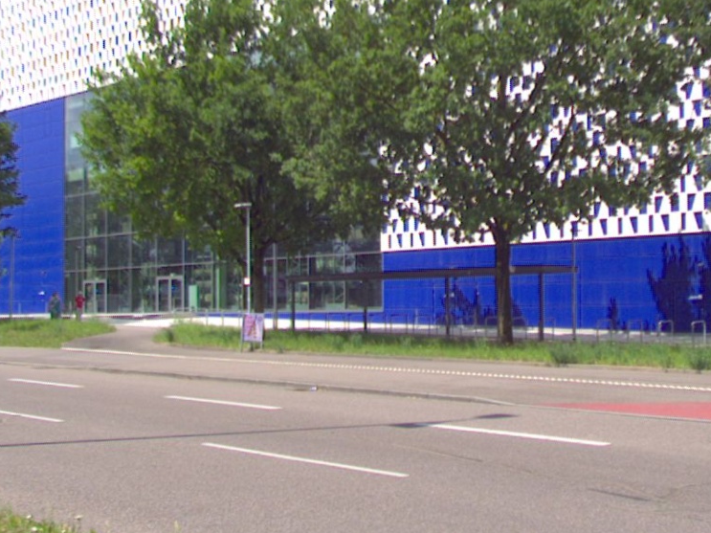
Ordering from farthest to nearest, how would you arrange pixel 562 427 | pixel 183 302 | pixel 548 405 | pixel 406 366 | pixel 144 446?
1. pixel 183 302
2. pixel 406 366
3. pixel 548 405
4. pixel 562 427
5. pixel 144 446

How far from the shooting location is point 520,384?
19349mm

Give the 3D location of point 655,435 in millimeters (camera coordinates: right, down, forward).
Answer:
(3870, 2124, 12060)

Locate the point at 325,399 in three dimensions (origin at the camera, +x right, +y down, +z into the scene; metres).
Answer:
(-0.55, 2.43, 17.99)

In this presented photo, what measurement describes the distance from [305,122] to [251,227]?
757 centimetres

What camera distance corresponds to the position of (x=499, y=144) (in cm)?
2746

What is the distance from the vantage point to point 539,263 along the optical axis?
1715 inches

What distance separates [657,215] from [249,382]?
24510 millimetres

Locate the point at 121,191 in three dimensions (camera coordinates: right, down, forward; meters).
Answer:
(-9.23, -2.85, 38.41)

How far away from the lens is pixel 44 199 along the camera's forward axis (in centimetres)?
7038

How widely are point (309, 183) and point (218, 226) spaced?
20.8ft

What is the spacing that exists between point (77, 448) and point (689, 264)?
109 ft

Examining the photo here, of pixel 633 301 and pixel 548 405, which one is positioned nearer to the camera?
pixel 548 405

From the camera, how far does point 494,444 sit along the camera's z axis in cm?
1112

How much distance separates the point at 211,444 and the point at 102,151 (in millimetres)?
28630

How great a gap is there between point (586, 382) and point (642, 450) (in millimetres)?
9095

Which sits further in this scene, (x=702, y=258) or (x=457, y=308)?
(x=457, y=308)

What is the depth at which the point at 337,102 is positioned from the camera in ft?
90.1

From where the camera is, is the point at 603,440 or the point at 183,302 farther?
the point at 183,302

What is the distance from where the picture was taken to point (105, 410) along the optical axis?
14934mm

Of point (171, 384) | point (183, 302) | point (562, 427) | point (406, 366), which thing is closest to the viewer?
point (562, 427)

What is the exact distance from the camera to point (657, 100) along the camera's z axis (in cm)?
2389

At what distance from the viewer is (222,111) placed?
32.2 m
